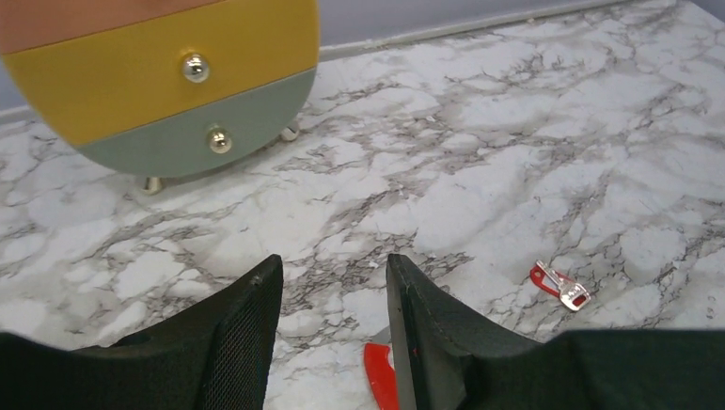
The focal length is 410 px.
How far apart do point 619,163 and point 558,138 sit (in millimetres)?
68

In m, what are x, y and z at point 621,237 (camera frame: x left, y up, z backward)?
(-0.248, -0.031, -0.392)

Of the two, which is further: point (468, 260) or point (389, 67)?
point (389, 67)

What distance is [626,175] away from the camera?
43.9 centimetres

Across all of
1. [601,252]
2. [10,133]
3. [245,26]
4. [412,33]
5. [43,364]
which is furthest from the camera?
[412,33]

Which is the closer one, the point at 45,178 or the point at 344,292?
the point at 344,292

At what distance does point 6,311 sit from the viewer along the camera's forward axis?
1.084ft

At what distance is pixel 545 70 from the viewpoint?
544 mm

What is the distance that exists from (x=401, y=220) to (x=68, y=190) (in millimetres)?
340

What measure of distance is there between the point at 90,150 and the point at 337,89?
283mm

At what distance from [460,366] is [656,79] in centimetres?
64.0

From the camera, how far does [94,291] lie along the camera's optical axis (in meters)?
0.343

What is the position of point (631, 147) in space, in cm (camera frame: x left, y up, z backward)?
(-30.4, 6.5, -46.4)

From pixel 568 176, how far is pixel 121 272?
1.474 feet

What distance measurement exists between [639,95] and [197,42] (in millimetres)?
520

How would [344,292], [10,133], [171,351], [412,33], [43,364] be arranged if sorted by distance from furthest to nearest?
[412,33] > [10,133] > [344,292] > [171,351] > [43,364]

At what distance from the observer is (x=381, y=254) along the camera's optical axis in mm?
375

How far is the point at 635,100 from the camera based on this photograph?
513 mm

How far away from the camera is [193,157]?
378mm

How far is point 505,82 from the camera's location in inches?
20.70

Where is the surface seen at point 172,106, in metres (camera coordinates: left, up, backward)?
(0.155, 0.080, -0.329)

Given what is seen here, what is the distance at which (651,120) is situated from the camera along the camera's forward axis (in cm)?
49.1

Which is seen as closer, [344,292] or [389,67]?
[344,292]
